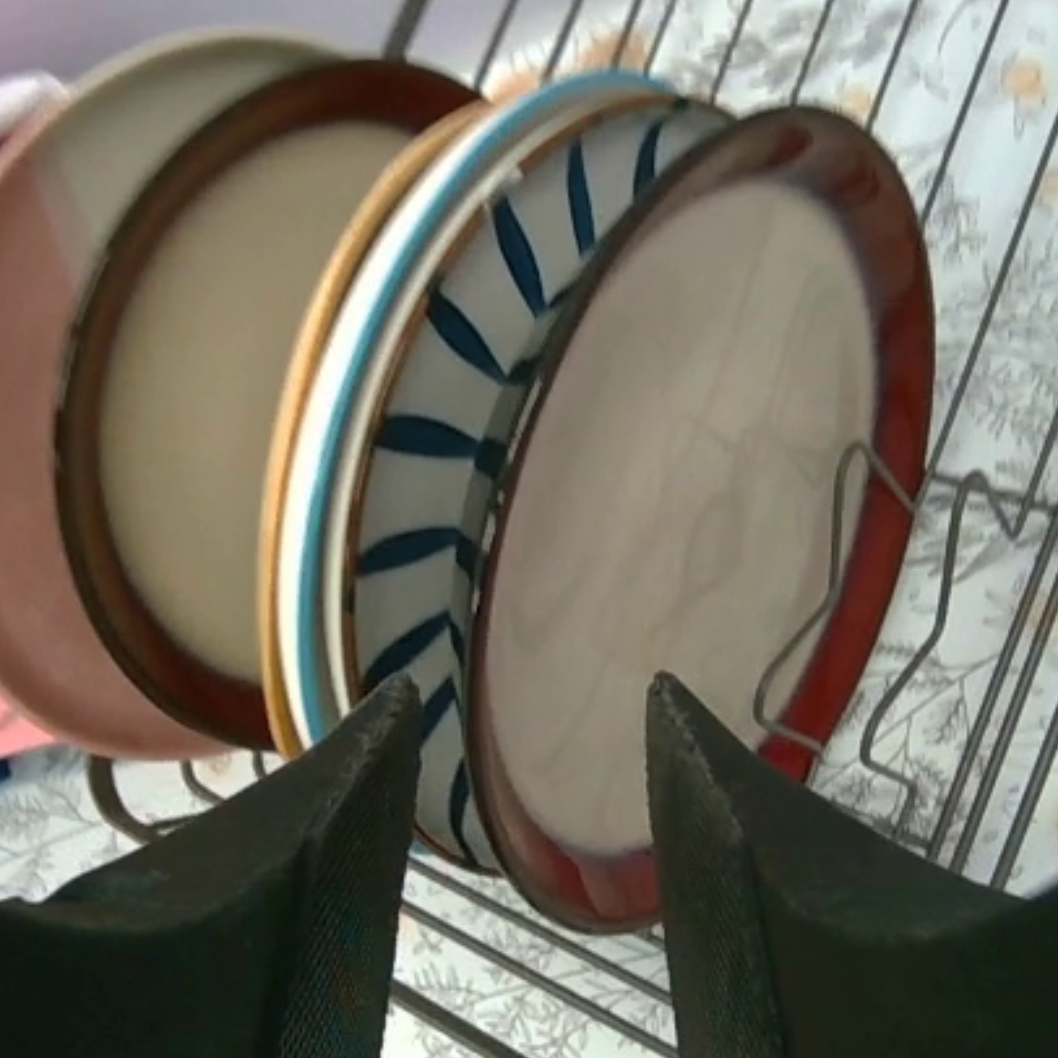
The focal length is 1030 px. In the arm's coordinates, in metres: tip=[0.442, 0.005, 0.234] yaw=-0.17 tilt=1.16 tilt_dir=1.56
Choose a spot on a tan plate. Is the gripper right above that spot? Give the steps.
Tan plate: pixel (420, 155)
Going straight down, the gripper lands at: (760, 778)
Offset right in the image ≈ -0.029 m
Offset up in the image ≈ 0.109 m
Image right, in the arm's axes = (cos(yaw), sin(yaw)) = (cos(-0.17), sin(-0.17)) = (0.986, -0.169)
Image up, in the arm's axes = (-sin(yaw), cos(yaw)) = (0.169, 0.986)
Move = offset right × image right + offset up × image up = -0.029 × (0.986, -0.169) + 0.109 × (0.169, 0.986) = (-0.010, 0.112) m
Goal = tip + move = (0.442, 0.005) + (-0.010, 0.112) = (0.432, 0.117) m
Distance to move = √((-0.010)² + 0.112²) = 0.112 m
Lined up (within 0.02 m)? 0.112 ≥ 0.02, so no
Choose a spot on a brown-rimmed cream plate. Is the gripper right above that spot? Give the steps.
Brown-rimmed cream plate: pixel (183, 337)
Going straight down, the gripper lands at: (760, 778)
Offset right in the image ≈ -0.107 m
Offset up in the image ≈ 0.097 m
Image right, in the arm's axes = (cos(yaw), sin(yaw)) = (cos(-0.17), sin(-0.17)) = (0.986, -0.169)
Image up, in the arm's axes = (-sin(yaw), cos(yaw)) = (0.169, 0.986)
Move = offset right × image right + offset up × image up = -0.107 × (0.986, -0.169) + 0.097 × (0.169, 0.986) = (-0.089, 0.114) m
Goal = tip + move = (0.442, 0.005) + (-0.089, 0.114) = (0.353, 0.119) m
Distance to move = √((-0.089)² + 0.114²) = 0.145 m
Lined up (within 0.02 m)? 0.145 ≥ 0.02, so no
